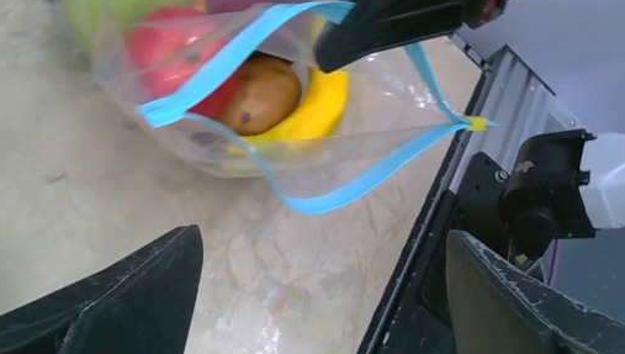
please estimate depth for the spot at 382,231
About 487 mm.
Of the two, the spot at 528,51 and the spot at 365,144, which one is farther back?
The spot at 528,51.
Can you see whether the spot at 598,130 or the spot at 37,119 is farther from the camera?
The spot at 598,130.
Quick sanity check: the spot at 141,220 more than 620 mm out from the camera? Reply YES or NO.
NO.
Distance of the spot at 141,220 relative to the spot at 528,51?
About 539 mm.
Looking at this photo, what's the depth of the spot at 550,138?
About 439 mm.
